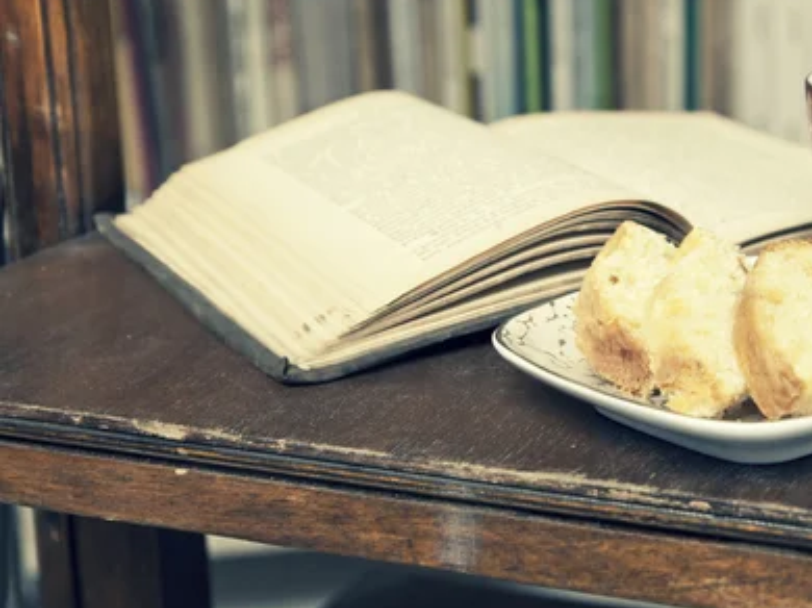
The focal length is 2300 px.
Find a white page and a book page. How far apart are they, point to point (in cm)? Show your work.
White page: pixel (692, 167), depth ≈ 90.0 cm
Book page: pixel (350, 213), depth ≈ 80.3 cm
Gap in the image plane ≈ 12.3 cm
Depth gap = 90.0 - 80.3 = 9.7 cm
Distance = √(gap in the image plane² + depth gap²) = √(12.3² + 9.7²) = 15.7 cm
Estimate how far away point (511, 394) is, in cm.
72.4
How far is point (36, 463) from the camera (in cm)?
71.3
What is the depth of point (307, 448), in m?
0.686
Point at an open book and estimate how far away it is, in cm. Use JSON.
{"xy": [438, 217], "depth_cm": 78.9}
